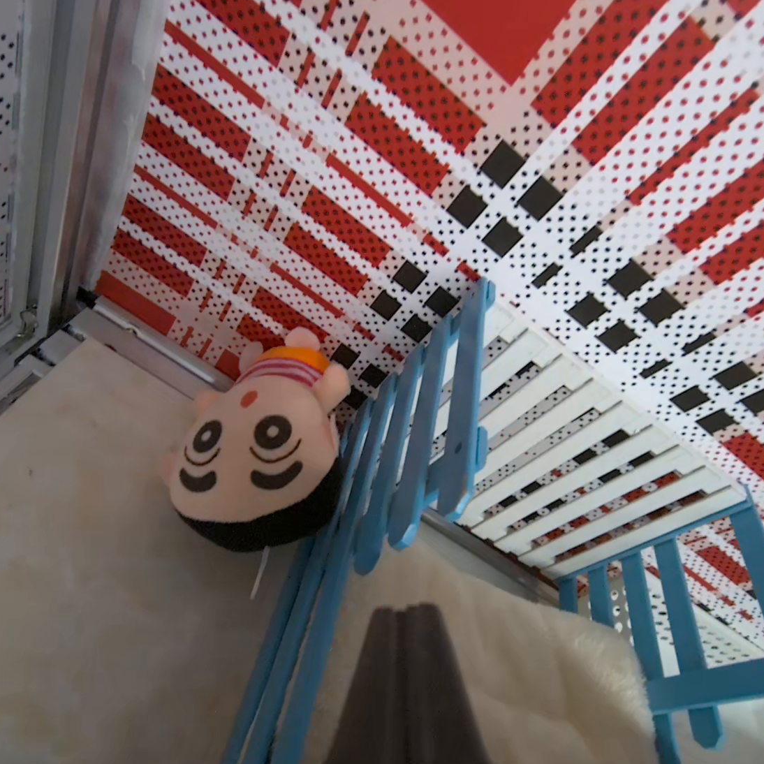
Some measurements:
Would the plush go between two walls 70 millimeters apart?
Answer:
no
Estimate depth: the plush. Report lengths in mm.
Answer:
By my estimate, the plush is 284 millimeters from the camera.
